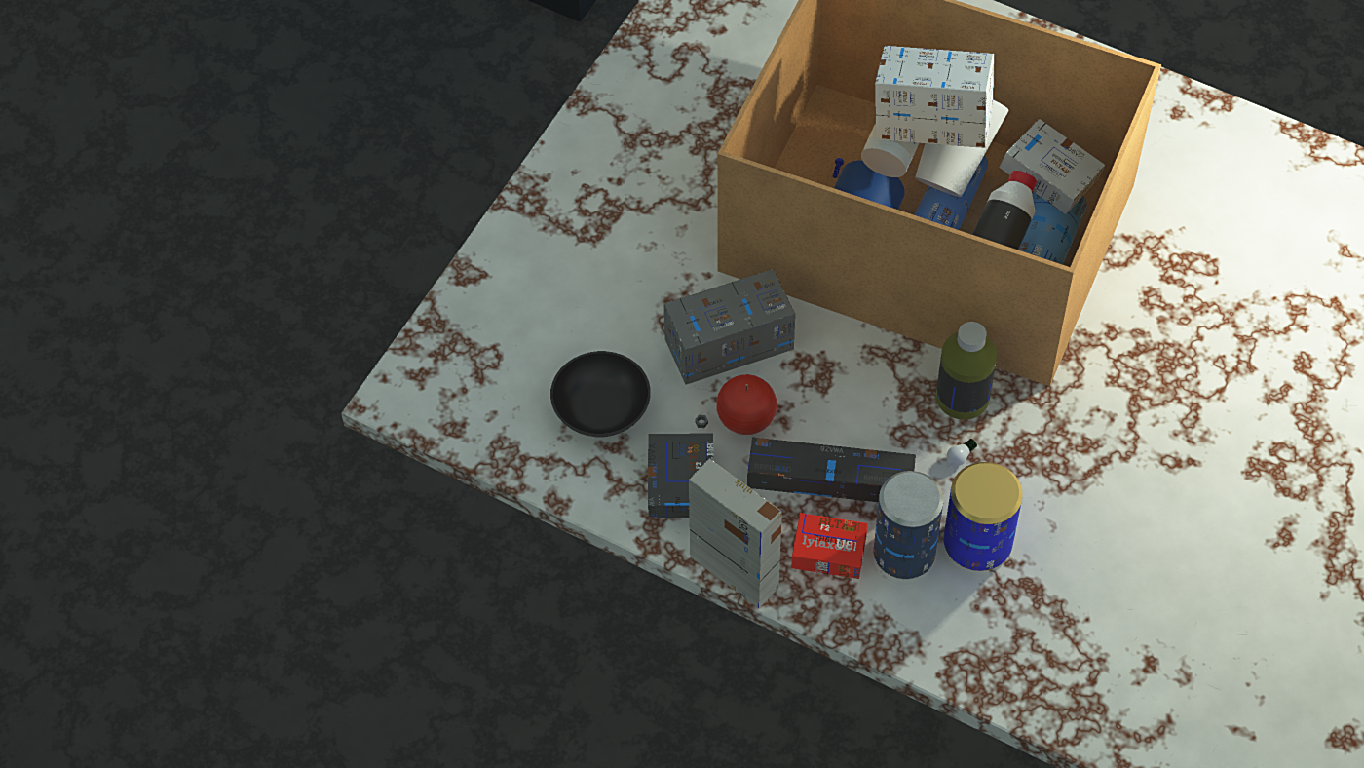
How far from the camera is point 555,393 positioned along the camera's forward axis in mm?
2838

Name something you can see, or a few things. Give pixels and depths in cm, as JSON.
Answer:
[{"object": "bulb", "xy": [961, 452], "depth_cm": 279.5}]

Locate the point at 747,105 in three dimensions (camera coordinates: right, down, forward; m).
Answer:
(0.071, -0.301, 2.800)

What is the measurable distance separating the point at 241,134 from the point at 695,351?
59.48 inches

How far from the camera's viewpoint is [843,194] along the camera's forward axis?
273.5 cm

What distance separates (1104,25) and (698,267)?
4.864 feet

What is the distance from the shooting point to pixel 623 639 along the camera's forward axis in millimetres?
3615

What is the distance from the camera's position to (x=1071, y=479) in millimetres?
2800

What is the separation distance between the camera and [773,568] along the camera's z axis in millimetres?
2678

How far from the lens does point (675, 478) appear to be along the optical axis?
9.101 feet

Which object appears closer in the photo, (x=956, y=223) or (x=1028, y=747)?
(x=1028, y=747)

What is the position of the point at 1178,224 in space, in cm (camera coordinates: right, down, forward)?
(57.2, -18.4, 297.9)

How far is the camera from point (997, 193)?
284.1 cm

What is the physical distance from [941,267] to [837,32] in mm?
379

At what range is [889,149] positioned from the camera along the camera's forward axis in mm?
2848

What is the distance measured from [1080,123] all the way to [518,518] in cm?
114.5

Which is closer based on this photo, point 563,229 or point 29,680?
point 563,229

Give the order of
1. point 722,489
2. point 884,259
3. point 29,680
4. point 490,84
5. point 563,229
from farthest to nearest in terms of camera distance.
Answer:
point 490,84 → point 29,680 → point 563,229 → point 884,259 → point 722,489
